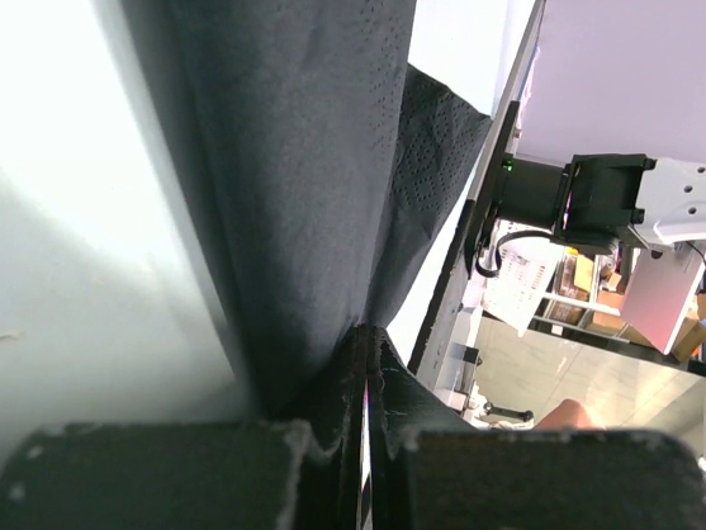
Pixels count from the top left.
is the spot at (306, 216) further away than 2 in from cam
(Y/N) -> Y
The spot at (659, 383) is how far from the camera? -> 163.7 in
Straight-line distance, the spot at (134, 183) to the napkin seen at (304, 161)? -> 1.2 in
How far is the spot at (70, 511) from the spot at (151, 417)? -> 2.1 in
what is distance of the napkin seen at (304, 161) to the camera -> 3.4 in
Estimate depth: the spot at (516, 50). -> 18.9 in
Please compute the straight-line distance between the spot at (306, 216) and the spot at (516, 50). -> 18.5 in
